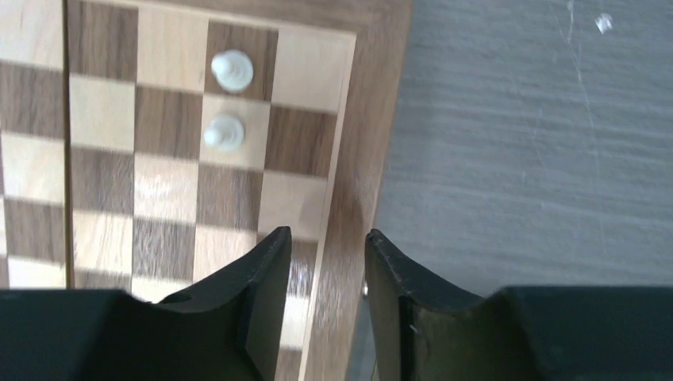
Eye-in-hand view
The wooden chessboard near [139, 206]: how far in front of the fingers, along the direction the hand points? Roughly is fine.

Approximately 17 millimetres.

do i go right to grab the cream-white pawn near [232, 69]? (yes/no)

No.

Determine if the end effector, advanced 20 millimetres along its pointing direction, would still be short of the cream-white pawn near [232, 69]. (yes/no)

Yes.

How far is the wooden chessboard near [139, 206] laterally from where the fingertips are? Roughly is fine.

88 millimetres to the left.

